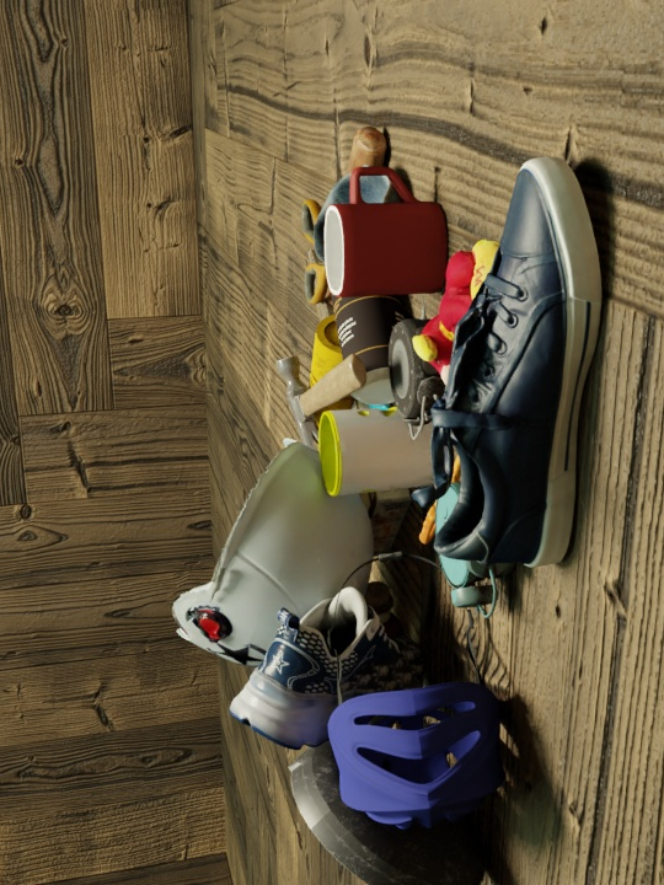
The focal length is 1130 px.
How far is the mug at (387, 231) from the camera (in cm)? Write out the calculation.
Endpoints: (384, 167), (384, 296)
True size ~ 11.9 cm
Size in the image = 296 - 167 = 129 px
Distance = focal length * true size / size in the image = 1130 * 11.9 / 129 = 104.2 cm
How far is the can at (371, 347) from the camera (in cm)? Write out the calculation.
Endpoints: (372, 296), (372, 403)
True size ~ 11.0 cm
Size in the image = 403 - 296 = 107 px
Distance = focal length * true size / size in the image = 1130 * 11.0 / 107 = 116.2 cm
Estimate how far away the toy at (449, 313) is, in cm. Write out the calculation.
Endpoints: (485, 239), (430, 366)
True size ~ 10.9 cm
Size in the image = sqrt((485 - 430)**2 + (366 - 239)**2) = 138 px
Distance = focal length * true size / size in the image = 1130 * 10.9 / 138 = 89.3 cm
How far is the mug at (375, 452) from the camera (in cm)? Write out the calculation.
Endpoints: (318, 451), (430, 451)
True size ~ 11.0 cm
Size in the image = 430 - 318 = 112 px
Distance = focal length * true size / size in the image = 1130 * 11.0 / 112 = 111.0 cm
